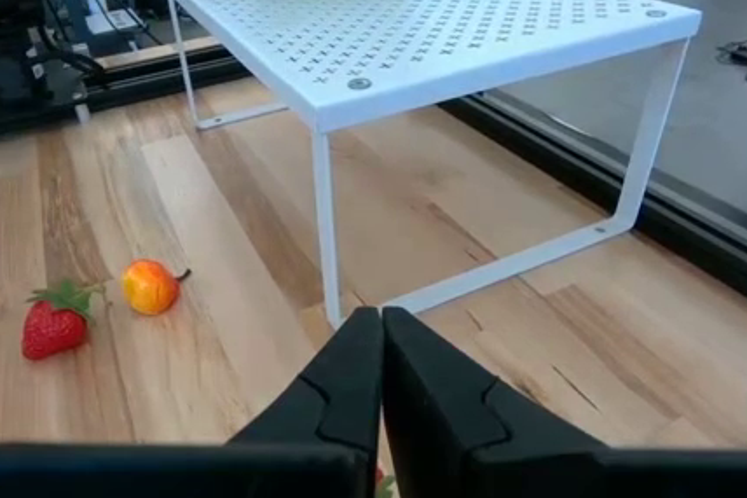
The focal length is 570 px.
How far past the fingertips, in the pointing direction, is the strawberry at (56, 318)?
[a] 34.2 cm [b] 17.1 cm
[b]
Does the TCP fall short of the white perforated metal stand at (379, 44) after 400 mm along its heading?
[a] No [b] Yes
[a]
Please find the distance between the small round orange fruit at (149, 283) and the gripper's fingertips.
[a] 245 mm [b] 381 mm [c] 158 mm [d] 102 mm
[a]
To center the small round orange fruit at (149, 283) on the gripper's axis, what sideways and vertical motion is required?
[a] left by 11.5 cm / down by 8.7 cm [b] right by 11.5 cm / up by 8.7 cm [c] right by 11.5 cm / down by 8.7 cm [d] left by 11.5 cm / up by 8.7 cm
[a]
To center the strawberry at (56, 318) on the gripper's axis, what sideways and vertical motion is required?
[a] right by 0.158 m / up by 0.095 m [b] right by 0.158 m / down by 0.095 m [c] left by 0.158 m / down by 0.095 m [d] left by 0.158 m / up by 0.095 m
[c]
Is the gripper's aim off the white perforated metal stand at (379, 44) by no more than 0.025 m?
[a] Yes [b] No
[b]
